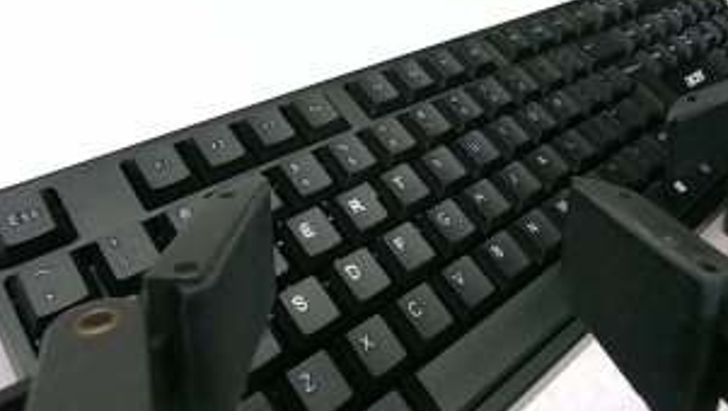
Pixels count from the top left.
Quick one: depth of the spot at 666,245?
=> 7.6 centimetres
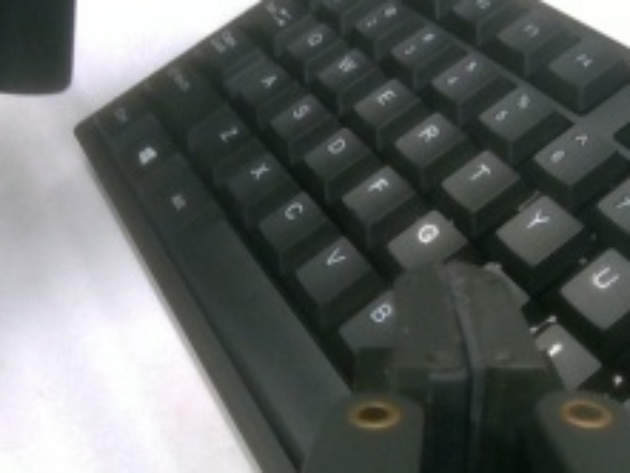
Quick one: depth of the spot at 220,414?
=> 14.8 centimetres
